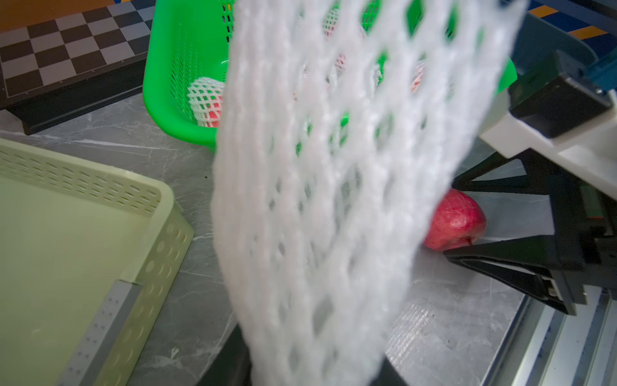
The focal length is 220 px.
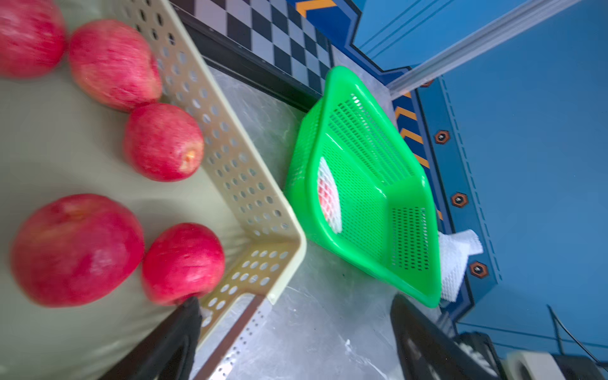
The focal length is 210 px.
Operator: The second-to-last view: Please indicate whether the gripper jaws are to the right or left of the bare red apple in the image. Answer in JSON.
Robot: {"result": "left"}
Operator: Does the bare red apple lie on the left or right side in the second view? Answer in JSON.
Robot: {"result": "left"}
